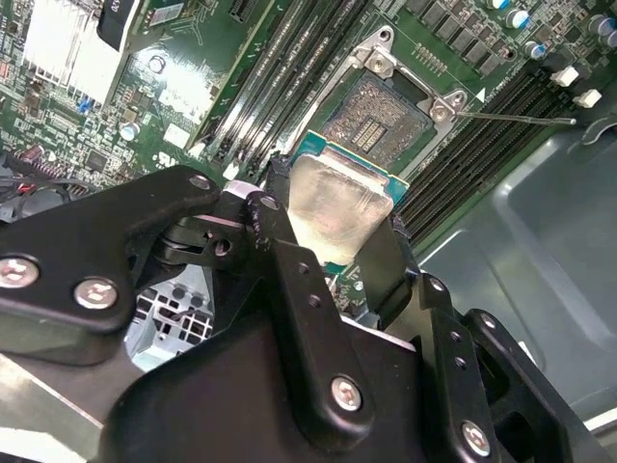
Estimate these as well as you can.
1. distance from camera to the point at <136, 28>? Give it in m.
The camera is 0.136 meters from the point at <136, 28>.
2. Who is nearer to the camera, the point at <30, 225> or the point at <516, 85>?
The point at <30, 225> sits closer.
3. Which one is farther, camera-wise: the point at <189, 255> or the point at <68, 259>?
My answer is the point at <189, 255>.
4. The point at <298, 380> and the point at <254, 288>: which of them is farther from the lens?
The more distant is the point at <254, 288>.
